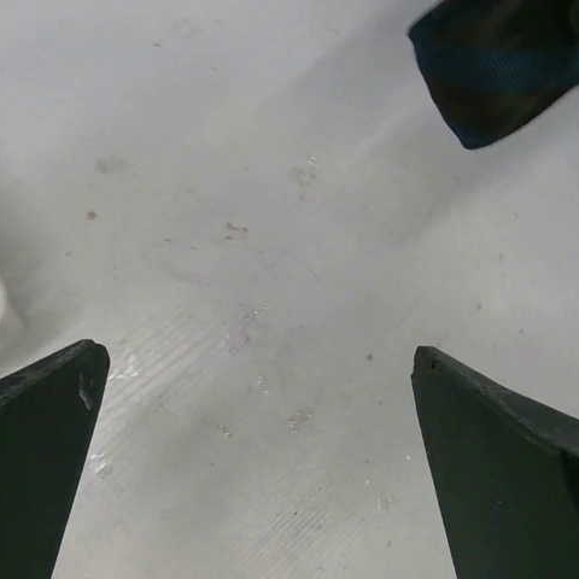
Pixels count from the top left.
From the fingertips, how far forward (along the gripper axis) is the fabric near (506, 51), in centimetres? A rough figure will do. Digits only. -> 12
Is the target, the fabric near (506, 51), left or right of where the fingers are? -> right
